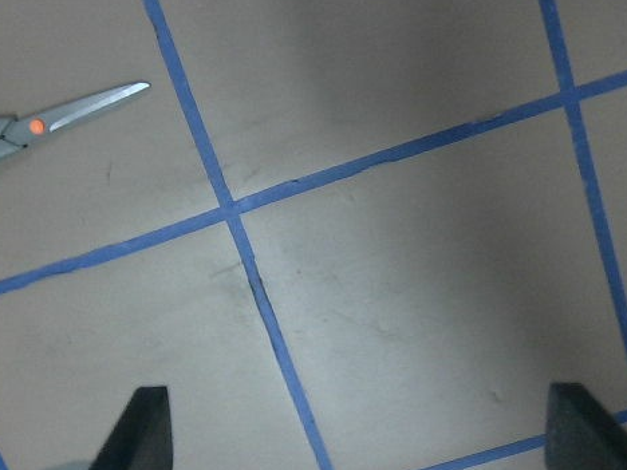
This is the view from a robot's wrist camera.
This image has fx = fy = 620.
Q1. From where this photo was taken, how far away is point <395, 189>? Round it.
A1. 0.42 meters

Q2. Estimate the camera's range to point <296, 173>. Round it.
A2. 0.42 meters

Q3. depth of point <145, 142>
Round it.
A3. 0.42 meters

